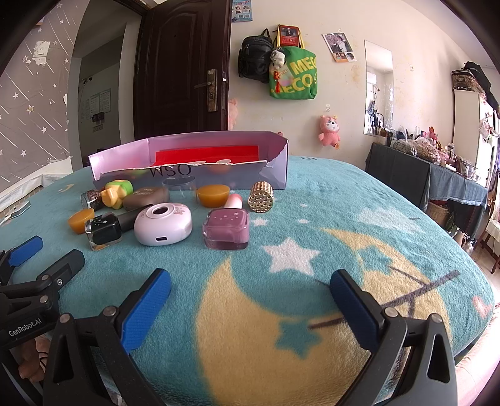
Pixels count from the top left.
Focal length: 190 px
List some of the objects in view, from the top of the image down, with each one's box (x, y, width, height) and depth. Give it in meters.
- green tote bag: [269, 46, 49, 54], 0.933 m
- pink plush toy: [228, 99, 10, 31], 1.150 m
- pink plush toy: [318, 115, 22, 34], 1.122 m
- purple cardboard box: [89, 131, 199, 59], 0.350 m
- yellow green toy: [101, 180, 32, 30], 0.186 m
- gold studded cylinder: [248, 181, 26, 32], 0.189 m
- orange round container: [197, 185, 33, 23], 0.195 m
- brown compact case: [123, 187, 47, 24], 0.189 m
- white oval plastic device: [134, 203, 58, 43], 0.133 m
- black nail polish bottle: [85, 207, 60, 44], 0.128 m
- purple nail polish bottle: [202, 208, 47, 42], 0.137 m

